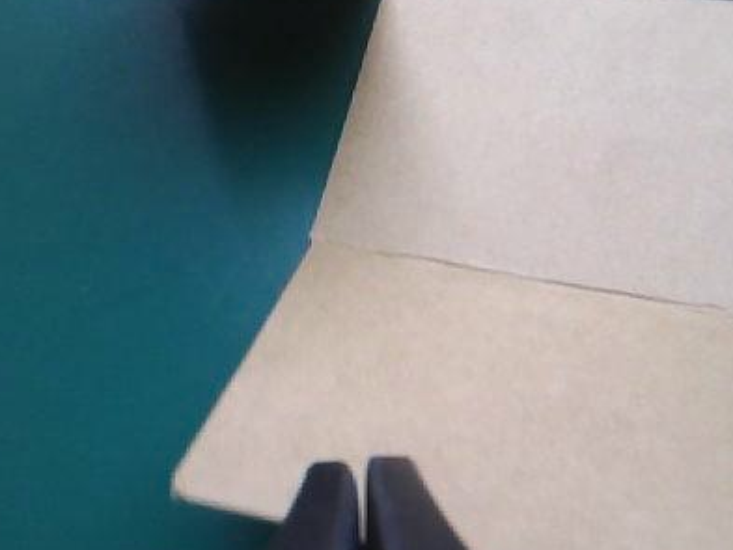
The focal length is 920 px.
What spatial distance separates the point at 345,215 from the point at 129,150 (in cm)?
7.4

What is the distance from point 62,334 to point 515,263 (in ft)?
0.44

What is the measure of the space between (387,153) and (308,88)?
0.03 metres

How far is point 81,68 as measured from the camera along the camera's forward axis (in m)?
0.30

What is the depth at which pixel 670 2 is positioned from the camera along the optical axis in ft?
0.91

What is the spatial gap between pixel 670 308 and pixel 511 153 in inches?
2.44

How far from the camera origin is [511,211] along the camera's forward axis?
0.26 meters

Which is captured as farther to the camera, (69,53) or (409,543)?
(69,53)

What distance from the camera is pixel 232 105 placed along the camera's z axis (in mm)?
288

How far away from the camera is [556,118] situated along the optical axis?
0.27 m

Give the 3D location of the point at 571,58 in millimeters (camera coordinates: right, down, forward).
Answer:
(61, -64, 276)

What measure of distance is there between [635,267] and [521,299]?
3.2 centimetres

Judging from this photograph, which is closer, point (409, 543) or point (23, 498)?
point (409, 543)

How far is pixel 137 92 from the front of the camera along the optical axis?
29.6 cm

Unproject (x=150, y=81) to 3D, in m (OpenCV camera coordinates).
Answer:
(-0.069, -0.062, 0.297)

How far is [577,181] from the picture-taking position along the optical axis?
0.860 ft

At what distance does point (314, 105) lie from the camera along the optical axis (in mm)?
284

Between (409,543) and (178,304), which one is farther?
(178,304)

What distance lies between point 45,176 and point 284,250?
0.08m

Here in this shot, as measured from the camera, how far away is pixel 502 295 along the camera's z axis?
254 millimetres

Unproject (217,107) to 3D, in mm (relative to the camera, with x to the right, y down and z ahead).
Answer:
(-47, -53, 289)
